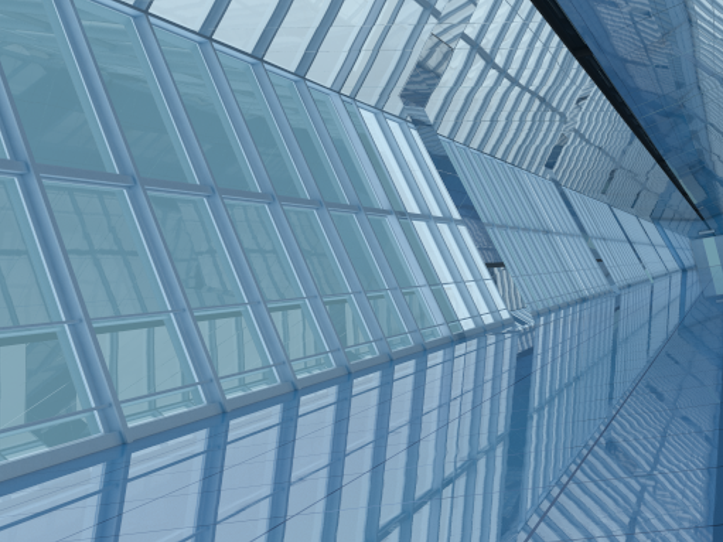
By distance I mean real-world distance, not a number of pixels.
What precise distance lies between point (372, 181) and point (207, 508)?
16527 millimetres

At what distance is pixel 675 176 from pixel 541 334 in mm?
30208

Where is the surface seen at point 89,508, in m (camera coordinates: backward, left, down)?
(-6.11, 1.27, 1.05)

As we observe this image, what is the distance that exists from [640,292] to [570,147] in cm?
768

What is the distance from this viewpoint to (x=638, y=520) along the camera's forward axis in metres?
3.80

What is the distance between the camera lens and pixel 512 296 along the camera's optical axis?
22760 mm

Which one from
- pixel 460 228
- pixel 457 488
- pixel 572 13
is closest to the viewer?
pixel 457 488

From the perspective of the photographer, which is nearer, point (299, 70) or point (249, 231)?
point (299, 70)

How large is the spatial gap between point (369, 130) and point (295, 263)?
22.8 ft

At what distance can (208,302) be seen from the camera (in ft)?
108

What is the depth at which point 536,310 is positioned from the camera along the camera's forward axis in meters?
31.1

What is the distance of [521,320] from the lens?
73.3ft

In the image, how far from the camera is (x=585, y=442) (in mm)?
5681

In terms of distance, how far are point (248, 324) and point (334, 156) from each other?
13060 mm

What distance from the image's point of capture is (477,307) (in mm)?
21842

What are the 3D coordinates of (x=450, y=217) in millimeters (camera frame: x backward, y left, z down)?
(-21923, -1567, -954)

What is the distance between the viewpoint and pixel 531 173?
4062 centimetres

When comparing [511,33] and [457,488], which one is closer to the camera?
[457,488]

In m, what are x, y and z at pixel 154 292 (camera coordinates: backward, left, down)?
(-34.04, 5.61, 0.53)

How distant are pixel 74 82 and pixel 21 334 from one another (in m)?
7.62

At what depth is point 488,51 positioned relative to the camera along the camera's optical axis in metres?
16.6

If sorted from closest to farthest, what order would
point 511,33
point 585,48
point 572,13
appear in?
point 572,13, point 511,33, point 585,48

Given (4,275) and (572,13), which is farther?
(4,275)
